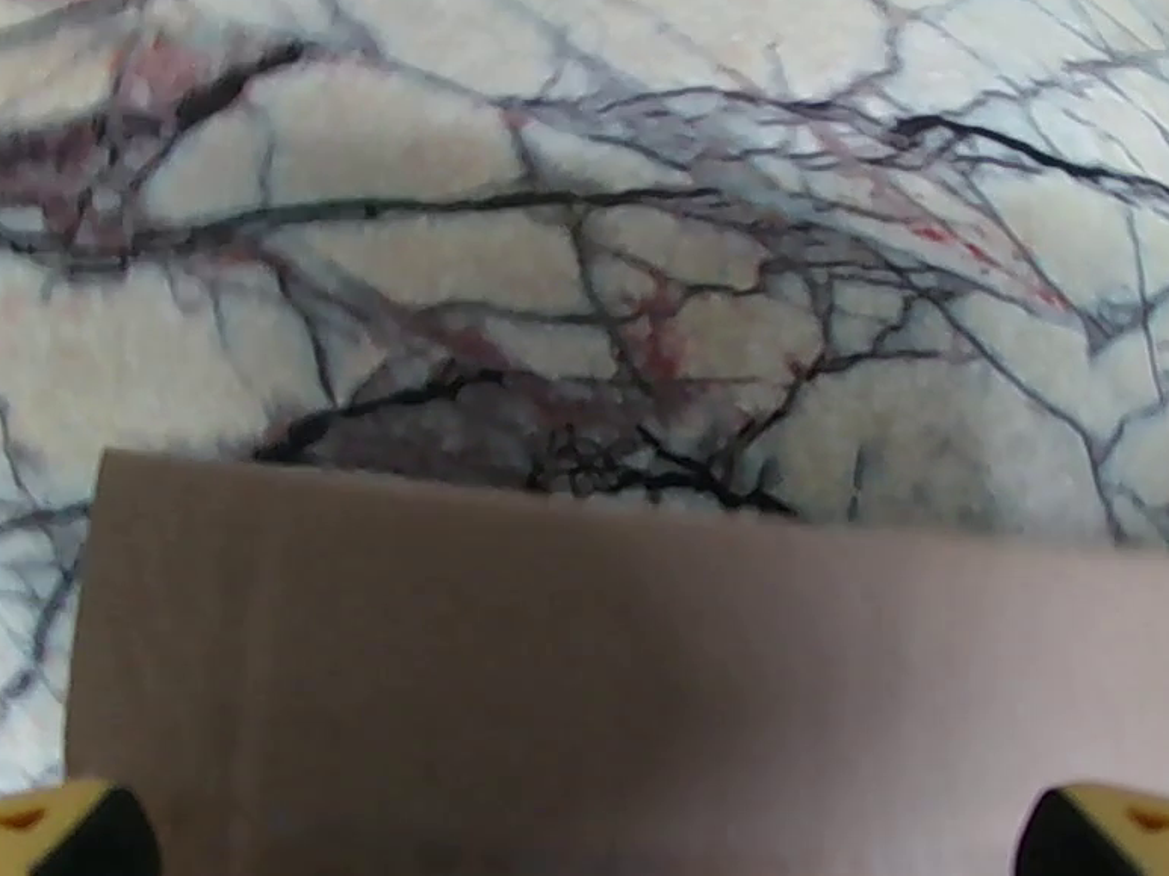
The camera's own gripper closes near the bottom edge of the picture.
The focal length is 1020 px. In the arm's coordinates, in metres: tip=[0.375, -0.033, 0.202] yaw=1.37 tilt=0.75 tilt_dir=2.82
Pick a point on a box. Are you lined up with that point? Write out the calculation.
Box: pixel (427, 736)
Spot straight below the gripper: (514, 785)
Offset right in the picture: about -0.010 m
Offset up in the picture: about 0.006 m
Picture right, in the arm's axes = (cos(yaw), sin(yaw)) = (cos(1.37), sin(1.37)) = (0.199, 0.980)
Picture up, in the arm's axes = (-sin(yaw), cos(yaw)) = (-0.980, 0.199)
Move = offset right * picture right + offset up * picture up = -0.010 * (0.199, 0.980) + 0.006 * (-0.980, 0.199) = (-0.008, -0.009) m
Target = tip + move = (0.375, -0.033) + (-0.008, -0.009) = (0.367, -0.042) m
Distance to move = sqrt((-0.008)^2 + (-0.009)^2) = 0.012 m
Lined up (within 0.02 m)? 0.012 < 0.02, so yes
